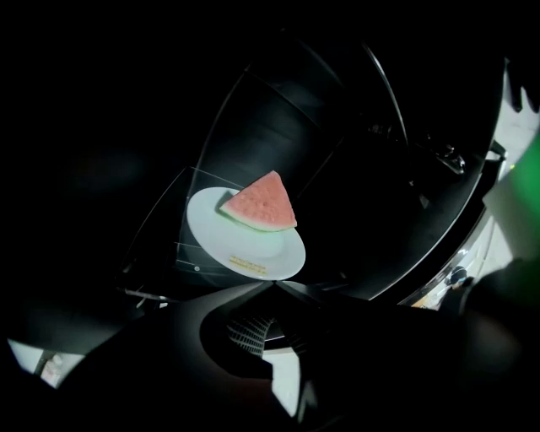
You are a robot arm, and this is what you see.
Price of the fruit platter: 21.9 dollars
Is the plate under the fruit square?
No, it's round.

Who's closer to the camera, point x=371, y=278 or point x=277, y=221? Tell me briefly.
I'd say point x=277, y=221.

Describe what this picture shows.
A wedge of watermelon sits on a pale round plate, surrounded by dark, shiny surfaces, with part of the gripper at the bottom.

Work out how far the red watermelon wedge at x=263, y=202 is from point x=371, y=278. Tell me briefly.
Close to 237 mm.

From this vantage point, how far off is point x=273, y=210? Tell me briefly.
About 148 mm.

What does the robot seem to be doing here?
Handling a plate of fruit.

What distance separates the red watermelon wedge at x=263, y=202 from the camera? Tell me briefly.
I'd say 144 mm.

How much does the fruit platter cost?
The fruit platter costs 21.9 dollars.

